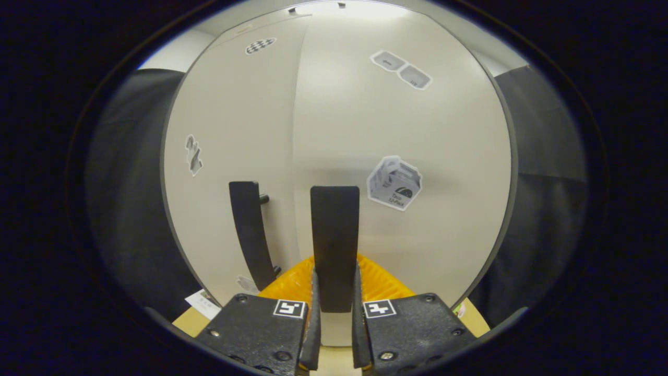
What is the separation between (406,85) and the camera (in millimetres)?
122

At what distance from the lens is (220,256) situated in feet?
0.594

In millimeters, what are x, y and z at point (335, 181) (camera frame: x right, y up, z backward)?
(1, 10, -146)

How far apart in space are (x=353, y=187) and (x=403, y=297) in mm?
81

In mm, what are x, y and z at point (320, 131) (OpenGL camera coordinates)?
(-13, 60, -139)

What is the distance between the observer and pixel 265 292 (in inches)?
3.07

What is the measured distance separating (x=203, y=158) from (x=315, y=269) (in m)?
0.189

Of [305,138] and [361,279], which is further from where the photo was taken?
[305,138]

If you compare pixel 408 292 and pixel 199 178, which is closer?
pixel 408 292

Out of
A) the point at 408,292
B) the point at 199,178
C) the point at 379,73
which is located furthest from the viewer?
the point at 199,178

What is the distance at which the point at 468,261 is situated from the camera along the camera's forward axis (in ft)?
0.508

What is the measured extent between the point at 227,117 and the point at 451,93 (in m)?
0.253

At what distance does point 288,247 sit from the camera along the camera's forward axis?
168 millimetres

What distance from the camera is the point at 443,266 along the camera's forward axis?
15.7 cm

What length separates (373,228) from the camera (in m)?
0.151

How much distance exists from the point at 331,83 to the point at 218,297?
1.477 ft

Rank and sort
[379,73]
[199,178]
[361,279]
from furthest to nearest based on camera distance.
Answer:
[199,178] > [379,73] > [361,279]

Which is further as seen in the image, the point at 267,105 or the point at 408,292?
the point at 267,105

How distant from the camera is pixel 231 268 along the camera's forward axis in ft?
0.604

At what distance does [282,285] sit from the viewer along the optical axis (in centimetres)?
8.9

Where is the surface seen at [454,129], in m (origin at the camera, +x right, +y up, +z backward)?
(0.122, 0.072, -0.126)

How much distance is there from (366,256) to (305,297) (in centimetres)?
9.4

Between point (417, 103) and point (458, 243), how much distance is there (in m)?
0.181
